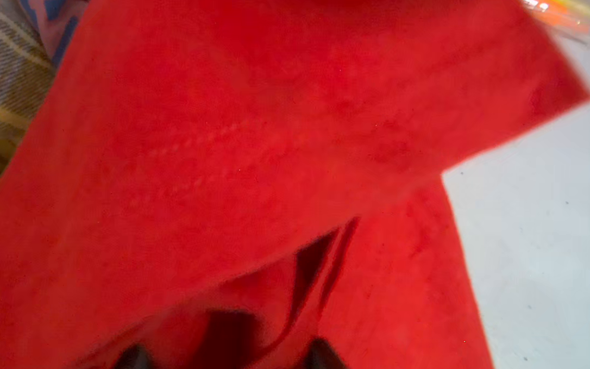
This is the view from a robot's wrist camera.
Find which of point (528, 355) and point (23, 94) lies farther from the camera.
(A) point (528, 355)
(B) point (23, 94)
(A) point (528, 355)
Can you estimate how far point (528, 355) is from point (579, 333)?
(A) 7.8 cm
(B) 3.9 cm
(B) 3.9 cm
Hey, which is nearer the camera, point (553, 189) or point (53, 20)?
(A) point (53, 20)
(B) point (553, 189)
(A) point (53, 20)
